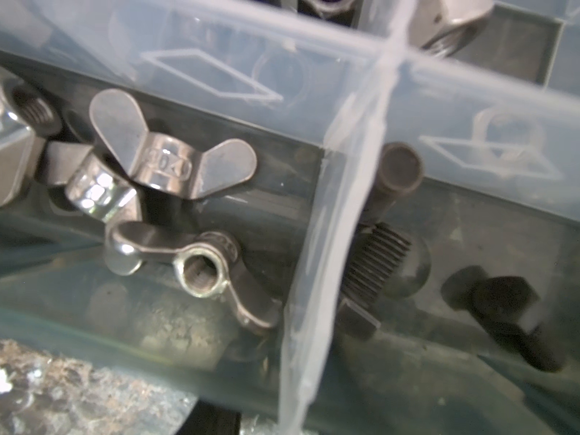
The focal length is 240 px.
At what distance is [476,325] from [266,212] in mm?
92

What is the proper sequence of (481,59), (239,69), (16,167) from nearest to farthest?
(239,69), (16,167), (481,59)

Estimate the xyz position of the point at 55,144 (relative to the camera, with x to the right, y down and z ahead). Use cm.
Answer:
(-8.1, -2.4, 8.1)

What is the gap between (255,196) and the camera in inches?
3.63

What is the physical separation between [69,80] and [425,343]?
0.167 meters

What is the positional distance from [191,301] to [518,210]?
0.435 feet

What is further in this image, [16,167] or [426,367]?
[426,367]

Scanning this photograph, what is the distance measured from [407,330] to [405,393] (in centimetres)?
2.4

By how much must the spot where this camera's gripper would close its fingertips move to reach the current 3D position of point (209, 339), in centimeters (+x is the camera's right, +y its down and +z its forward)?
(-2.8, -0.4, 0.3)

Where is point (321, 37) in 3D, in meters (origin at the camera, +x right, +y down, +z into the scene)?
(0.005, -0.025, 0.037)

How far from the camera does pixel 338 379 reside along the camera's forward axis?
72 mm

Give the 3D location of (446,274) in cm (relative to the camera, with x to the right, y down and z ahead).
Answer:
(6.1, 2.1, 9.8)

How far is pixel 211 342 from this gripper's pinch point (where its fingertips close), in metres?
0.027

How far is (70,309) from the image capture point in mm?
96

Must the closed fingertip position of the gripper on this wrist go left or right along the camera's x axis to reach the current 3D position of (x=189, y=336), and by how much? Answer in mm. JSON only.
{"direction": "left", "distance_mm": 36}

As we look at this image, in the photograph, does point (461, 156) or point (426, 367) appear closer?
point (461, 156)

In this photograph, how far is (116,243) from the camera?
0.067 meters

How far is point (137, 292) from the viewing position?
0.097 meters

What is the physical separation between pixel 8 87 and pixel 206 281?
87mm

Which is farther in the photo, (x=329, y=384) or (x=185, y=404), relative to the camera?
(x=185, y=404)

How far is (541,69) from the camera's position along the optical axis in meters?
0.096

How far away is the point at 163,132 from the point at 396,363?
0.123 m

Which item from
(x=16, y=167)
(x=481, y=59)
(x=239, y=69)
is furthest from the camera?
(x=481, y=59)

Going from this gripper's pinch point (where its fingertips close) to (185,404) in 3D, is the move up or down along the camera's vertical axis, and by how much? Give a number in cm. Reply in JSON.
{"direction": "down", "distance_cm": 2.1}

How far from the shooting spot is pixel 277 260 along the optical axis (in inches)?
3.68

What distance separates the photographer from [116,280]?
0.096m

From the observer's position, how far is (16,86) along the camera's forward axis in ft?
0.256
